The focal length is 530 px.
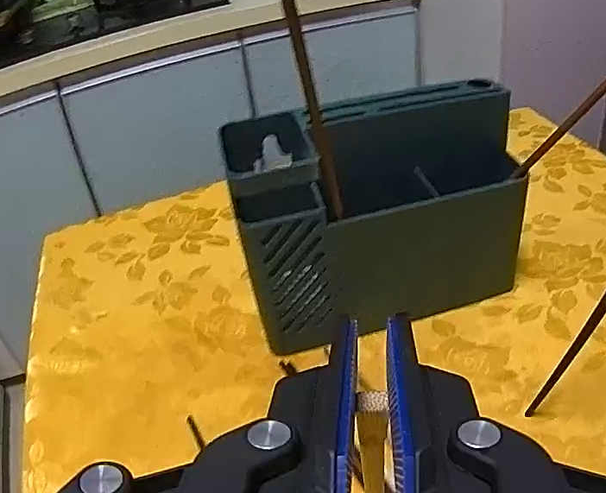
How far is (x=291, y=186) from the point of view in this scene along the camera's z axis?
33.0 cm

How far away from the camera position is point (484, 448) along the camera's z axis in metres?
0.07

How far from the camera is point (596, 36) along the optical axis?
0.88 meters

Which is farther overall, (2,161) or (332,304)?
(2,161)

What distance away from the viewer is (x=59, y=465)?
34.2 centimetres

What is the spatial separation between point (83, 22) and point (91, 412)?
3.083ft

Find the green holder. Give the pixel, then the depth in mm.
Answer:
(379, 226), 348 mm

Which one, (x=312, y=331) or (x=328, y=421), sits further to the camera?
(x=312, y=331)

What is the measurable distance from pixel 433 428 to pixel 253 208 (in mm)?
257

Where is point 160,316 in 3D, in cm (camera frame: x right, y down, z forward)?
(-12.6, 6.3, 45.8)

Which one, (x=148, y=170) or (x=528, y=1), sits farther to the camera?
(x=148, y=170)

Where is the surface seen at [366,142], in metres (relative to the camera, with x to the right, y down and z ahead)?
(0.043, -0.071, 0.358)

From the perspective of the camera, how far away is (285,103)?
106.0 centimetres

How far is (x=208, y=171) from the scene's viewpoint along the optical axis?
1087mm

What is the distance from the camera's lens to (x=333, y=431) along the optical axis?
0.09 m

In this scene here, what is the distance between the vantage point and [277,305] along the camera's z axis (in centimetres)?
37.5

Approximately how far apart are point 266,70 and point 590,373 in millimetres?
845

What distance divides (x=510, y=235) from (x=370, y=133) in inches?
5.28

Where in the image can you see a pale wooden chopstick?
[372,481]
